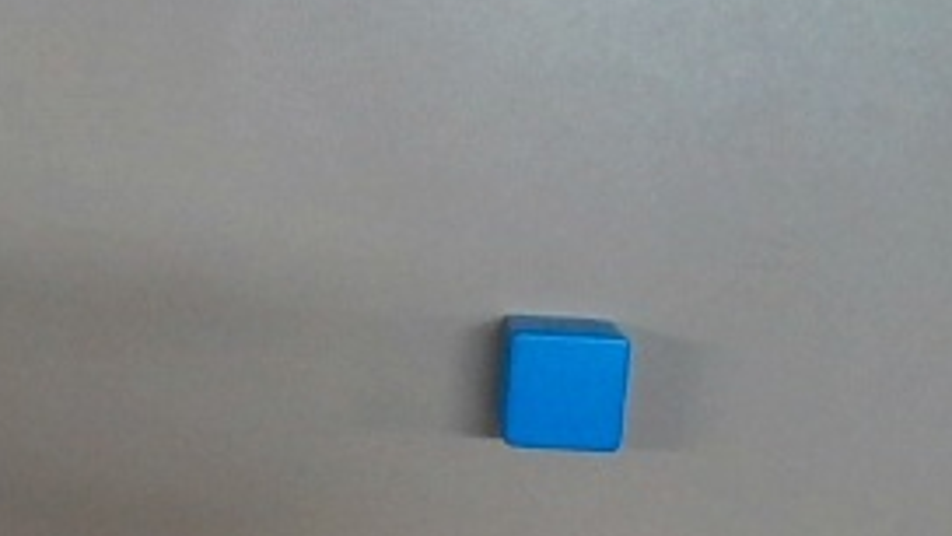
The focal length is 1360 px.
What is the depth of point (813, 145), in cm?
58.4
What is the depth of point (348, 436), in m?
0.630
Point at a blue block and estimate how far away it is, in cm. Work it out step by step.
Pixel: (568, 369)
Opposite edges: (502, 383), (628, 383)
Size in pixels = 628 − 502 = 126 px
Real size ≈ 5.2 cm
Distance = focal length × real size / size in pixels = 1360 × 5.2 / 126 = 56.1 cm
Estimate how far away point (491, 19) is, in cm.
57.9
